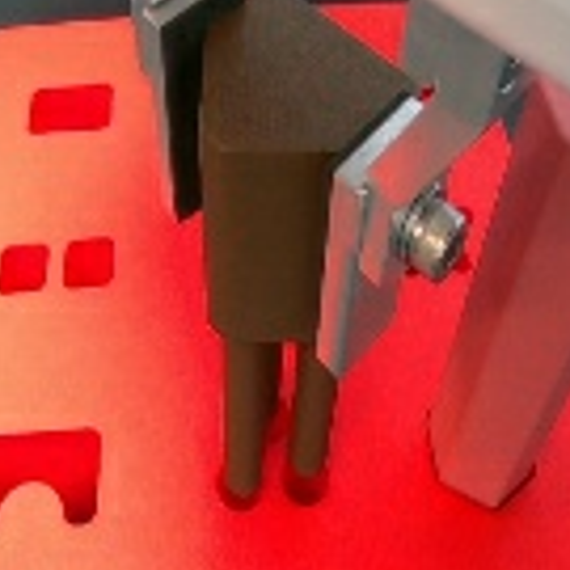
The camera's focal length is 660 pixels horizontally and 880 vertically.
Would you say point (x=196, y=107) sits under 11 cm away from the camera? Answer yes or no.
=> No
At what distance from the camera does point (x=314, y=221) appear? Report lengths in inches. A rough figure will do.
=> ~5 in
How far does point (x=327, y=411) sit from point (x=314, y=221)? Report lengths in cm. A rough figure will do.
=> ~6 cm
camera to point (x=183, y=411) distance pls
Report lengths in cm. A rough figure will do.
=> ~21 cm
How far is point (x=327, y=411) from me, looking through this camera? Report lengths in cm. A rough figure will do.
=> ~18 cm
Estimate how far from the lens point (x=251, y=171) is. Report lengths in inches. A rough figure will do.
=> ~5 in
